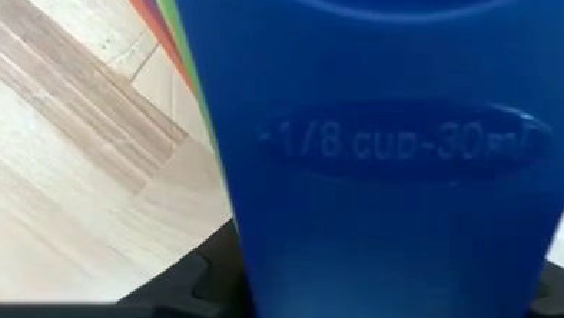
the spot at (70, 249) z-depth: 15 cm.
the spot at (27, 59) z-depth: 13 cm.
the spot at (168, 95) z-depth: 13 cm.
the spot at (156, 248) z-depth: 15 cm.
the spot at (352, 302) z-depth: 7 cm.
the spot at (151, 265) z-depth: 15 cm.
